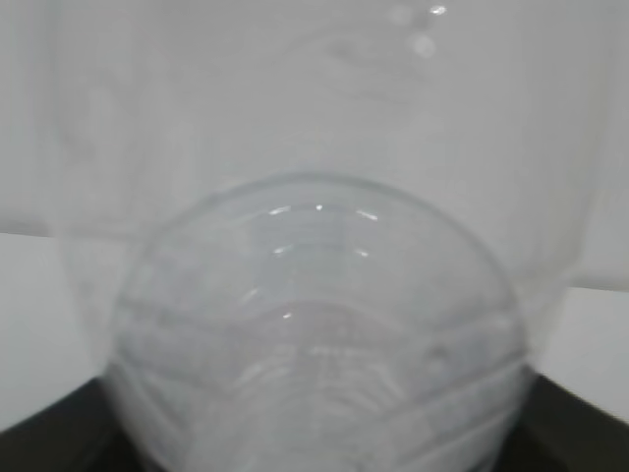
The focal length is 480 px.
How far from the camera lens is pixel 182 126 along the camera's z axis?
0.337m

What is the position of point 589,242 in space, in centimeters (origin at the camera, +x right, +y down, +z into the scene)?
(20.1, 1.8, 35.8)

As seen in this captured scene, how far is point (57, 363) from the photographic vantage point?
0.303 m

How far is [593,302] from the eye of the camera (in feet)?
1.172

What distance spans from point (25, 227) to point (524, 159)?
0.402m

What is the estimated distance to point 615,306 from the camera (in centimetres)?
35.5

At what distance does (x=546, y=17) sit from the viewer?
285 mm

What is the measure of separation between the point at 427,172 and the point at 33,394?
0.935 ft

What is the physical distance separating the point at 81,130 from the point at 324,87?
0.577 ft

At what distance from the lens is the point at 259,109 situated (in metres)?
0.330

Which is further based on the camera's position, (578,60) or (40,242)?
(40,242)

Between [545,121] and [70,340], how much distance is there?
34.3cm

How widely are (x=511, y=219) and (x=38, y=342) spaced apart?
33.4 centimetres

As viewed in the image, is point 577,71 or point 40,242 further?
point 40,242

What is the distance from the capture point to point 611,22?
0.901ft

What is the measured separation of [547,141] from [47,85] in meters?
0.342

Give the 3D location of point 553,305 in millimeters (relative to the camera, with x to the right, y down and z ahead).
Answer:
(173, 63, 355)

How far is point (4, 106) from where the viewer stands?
0.349 metres

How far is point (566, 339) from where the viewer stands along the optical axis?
1.076 ft

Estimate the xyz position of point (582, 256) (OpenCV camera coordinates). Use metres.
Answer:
(0.200, 0.028, 0.366)
